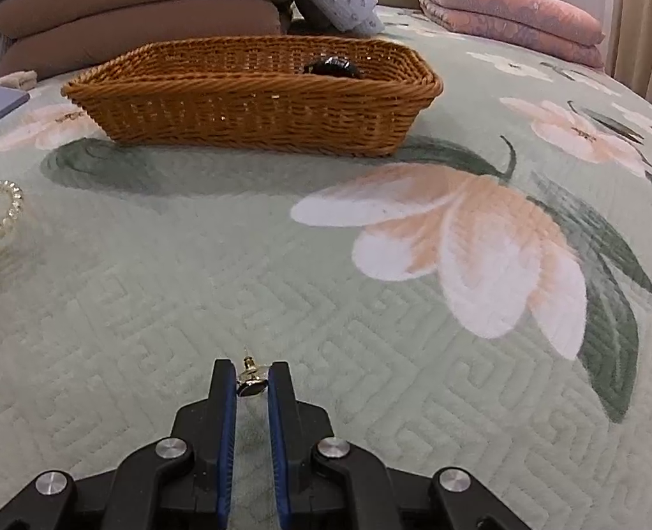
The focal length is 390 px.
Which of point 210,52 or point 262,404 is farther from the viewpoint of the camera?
point 210,52

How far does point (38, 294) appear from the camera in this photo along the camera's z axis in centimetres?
16.2

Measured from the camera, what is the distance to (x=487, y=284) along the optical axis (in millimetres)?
187

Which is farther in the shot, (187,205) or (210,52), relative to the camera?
(210,52)

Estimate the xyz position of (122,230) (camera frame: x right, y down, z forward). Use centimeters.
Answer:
(-11.6, -2.1, 20.4)

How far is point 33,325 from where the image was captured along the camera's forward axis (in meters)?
0.15

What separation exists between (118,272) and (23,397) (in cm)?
8.1

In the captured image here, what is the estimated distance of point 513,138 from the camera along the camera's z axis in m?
0.34

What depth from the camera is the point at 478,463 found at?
4.73 inches

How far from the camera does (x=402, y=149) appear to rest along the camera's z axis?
0.956 feet

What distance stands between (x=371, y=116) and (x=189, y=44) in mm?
259

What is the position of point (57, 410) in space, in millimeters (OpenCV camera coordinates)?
(-102, 58, 119)

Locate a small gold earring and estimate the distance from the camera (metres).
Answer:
(252, 380), 0.121 metres

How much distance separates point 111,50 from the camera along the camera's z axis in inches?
22.72

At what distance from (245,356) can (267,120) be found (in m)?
0.18

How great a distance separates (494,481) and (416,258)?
11.5 cm

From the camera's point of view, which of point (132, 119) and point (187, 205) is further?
point (132, 119)

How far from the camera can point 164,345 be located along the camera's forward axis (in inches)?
5.85
